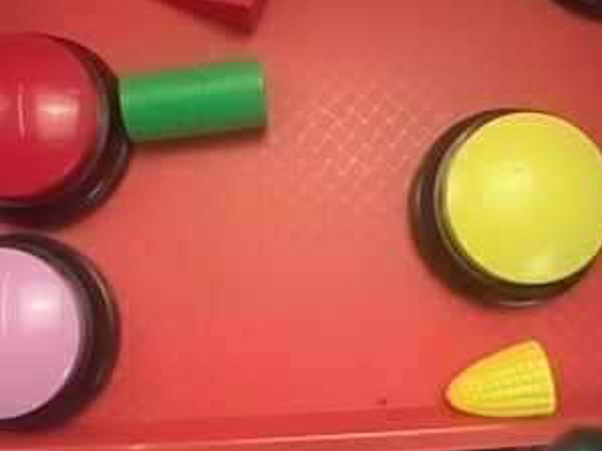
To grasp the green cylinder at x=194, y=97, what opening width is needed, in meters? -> Just about 0.028 meters.
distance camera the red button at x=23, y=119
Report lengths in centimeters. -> Roughly 26.9 centimeters from the viewpoint.
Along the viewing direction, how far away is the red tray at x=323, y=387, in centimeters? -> The red tray at x=323, y=387 sits about 29.6 centimeters away.
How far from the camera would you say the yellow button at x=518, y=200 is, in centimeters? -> That's 26.6 centimeters.
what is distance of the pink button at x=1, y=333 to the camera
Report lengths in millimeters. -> Roughly 267 millimeters from the viewpoint.
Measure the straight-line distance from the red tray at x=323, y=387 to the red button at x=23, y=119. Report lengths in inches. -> Looks like 6.7 inches.
